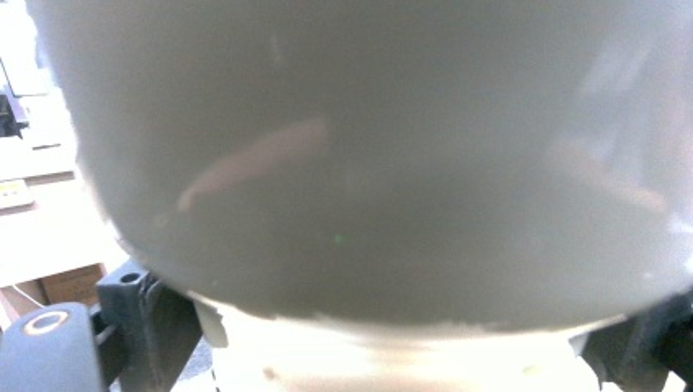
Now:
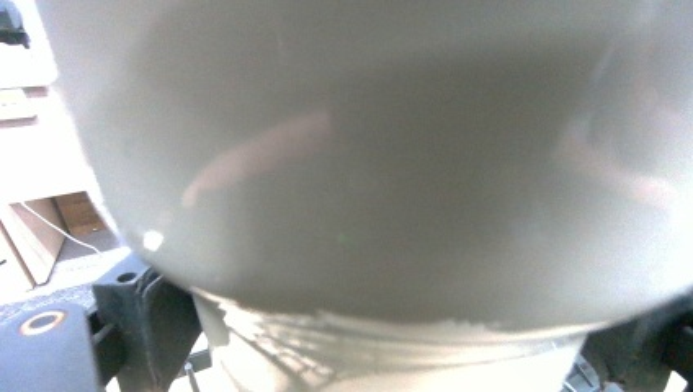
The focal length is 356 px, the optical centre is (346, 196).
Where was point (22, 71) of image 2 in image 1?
[22, 162]
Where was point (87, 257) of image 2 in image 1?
hidden
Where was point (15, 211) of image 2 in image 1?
[5, 295]
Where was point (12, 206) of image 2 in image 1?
[2, 290]
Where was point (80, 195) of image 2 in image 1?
[67, 274]
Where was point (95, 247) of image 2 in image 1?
hidden
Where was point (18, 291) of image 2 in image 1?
out of view
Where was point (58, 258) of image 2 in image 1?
hidden
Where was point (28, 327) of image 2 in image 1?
on the gripper
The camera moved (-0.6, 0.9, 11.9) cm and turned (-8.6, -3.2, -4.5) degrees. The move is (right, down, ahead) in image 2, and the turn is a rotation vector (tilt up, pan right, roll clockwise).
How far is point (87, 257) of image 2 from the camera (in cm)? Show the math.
Same point in image 1: hidden, so can't triangulate
Depth ≈ 141.6 cm
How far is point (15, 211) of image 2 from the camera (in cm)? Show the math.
Same point in image 1: (5, 295)
Lens distortion: small
With the camera's turn undone = (5, 295) rotated by (8.6, 3.2, 4.5) degrees = (44, 212)
Shift in x = 44 - 15 = 29 px
Pixels from centre = 44 - 346 = -302 px
Depth = (focal length * move right - pixels from centre * move ahead) / shift = (356 * (-0.6) - (-302) * 11.9) / 29 = (-213.6 - (-3593.8)) / 29 = 3380.2 / 29 = 116.6 cm
